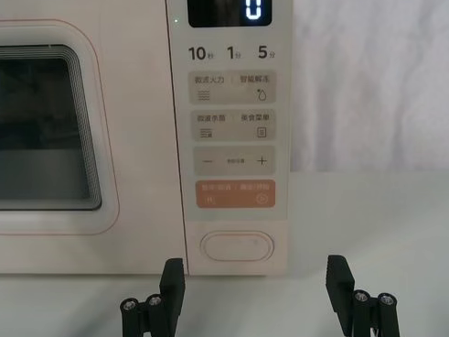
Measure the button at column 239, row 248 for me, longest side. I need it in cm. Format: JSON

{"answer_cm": 5.8}

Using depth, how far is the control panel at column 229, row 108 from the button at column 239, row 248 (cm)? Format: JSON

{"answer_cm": 11.4}

